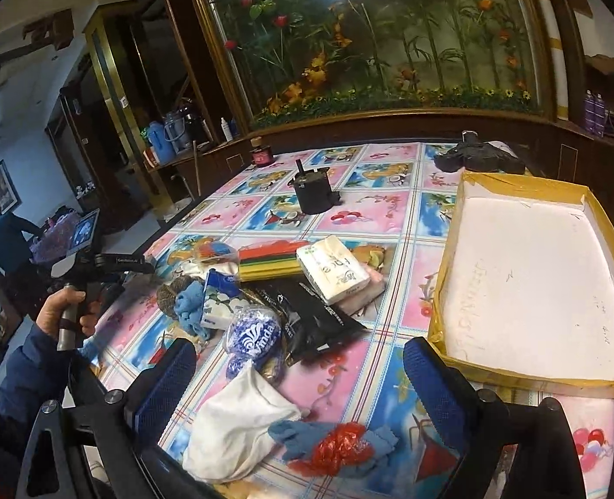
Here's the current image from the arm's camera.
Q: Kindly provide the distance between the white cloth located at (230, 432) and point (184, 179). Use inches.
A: 71.3
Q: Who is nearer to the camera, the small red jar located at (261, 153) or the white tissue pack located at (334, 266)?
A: white tissue pack
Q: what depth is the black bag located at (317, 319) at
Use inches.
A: 9.8
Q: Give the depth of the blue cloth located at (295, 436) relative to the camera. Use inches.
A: 7.2
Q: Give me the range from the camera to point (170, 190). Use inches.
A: 73.1
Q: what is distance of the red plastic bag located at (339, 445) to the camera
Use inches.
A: 6.6
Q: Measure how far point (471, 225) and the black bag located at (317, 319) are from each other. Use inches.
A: 9.6
